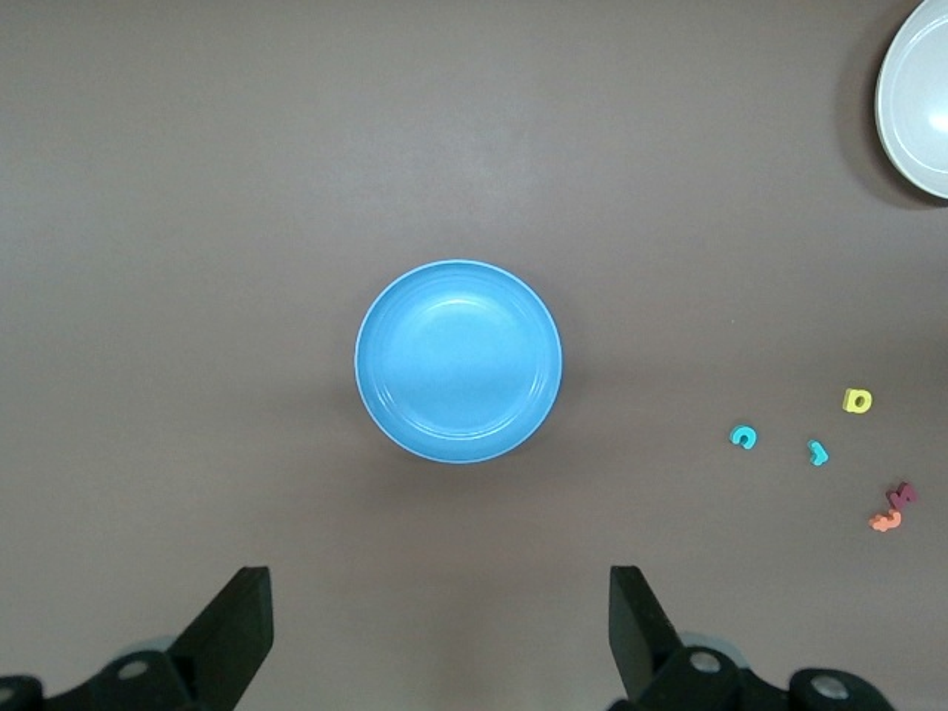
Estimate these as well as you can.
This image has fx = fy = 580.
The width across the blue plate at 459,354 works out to 20 cm.
